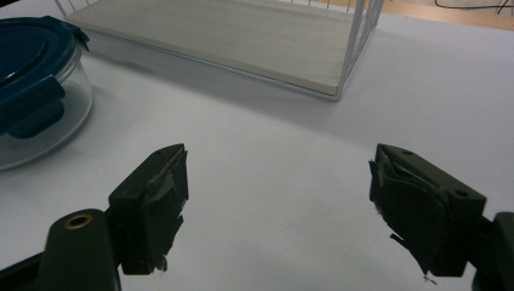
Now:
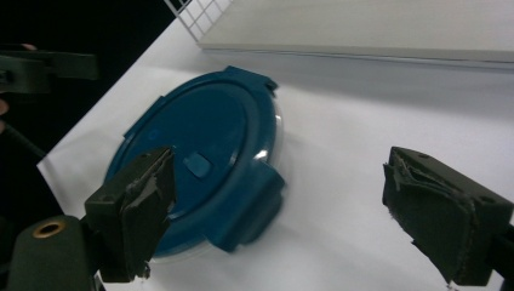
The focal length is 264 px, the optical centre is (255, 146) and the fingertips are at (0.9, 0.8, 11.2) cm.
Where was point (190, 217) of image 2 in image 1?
out of view
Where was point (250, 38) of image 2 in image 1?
[122, 26]
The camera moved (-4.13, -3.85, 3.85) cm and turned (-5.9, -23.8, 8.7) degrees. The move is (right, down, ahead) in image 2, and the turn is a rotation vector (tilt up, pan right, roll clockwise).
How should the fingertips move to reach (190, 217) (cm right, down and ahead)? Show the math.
In image 1: out of view, so can't triangulate
Depth by eye ~ 15.1 cm
Right of the camera = (x - centre x) * depth / focal length = (190 - 255) * 15.1 / 264 = -3.7 cm
Down from the camera = (y - centre y) * depth / focal length = (217 - 146) * 15.1 / 264 = 4.1 cm
From the fingertips = (right, down, depth) - fingertips = (-3.7, 4.1, 15.1) - (0.9, 0.8, 11.2) = (-4.6, 3.3, 3.9) cm
If I closed now, would that point be between the fingertips? no
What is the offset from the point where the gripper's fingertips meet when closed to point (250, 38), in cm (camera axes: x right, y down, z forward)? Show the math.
In image 1: (122, 26)
Lens distortion: small
Without the rotation = (122, 26) rotated by (5.9, 23.8, -8.7) degrees = (221, 21)
Disparity in x = 221 - 250 = -29 px
Pixels from centre = 221 - 255 = -34 px
Depth = (focal length * move right - pixels from centre * move ahead) / disparity = (264 * (-4.13) - (-34) * 3.85) / (-29) = (-1090.32 - (-130.9)) / (-29) = -959.42 / (-29) = 33.1 cm
Right of the camera = (x - centre x) * depth / focal length = (250 - 255) * 33.1 / 264 = -0.6 cm
Down from the camera = (y - centre y) * depth / focal length = (38 - 146) * 33.1 / 264 = -13.5 cm
From the fingertips = (right, down, depth) - fingertips = (-0.6, -13.5, 33.1) - (0.9, 0.8, 11.2) = (-1.5, -14.3, 21.9) cm
If I closed now, would that point be between the fingertips? no
